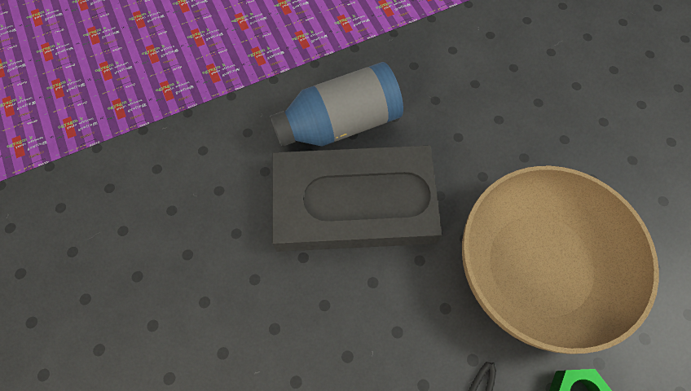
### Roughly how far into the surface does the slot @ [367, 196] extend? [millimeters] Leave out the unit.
5

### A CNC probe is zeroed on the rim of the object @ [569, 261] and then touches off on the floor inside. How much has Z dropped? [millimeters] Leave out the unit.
39

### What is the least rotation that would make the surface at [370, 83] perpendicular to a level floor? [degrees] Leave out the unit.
86

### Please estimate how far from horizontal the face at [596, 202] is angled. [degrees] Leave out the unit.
62

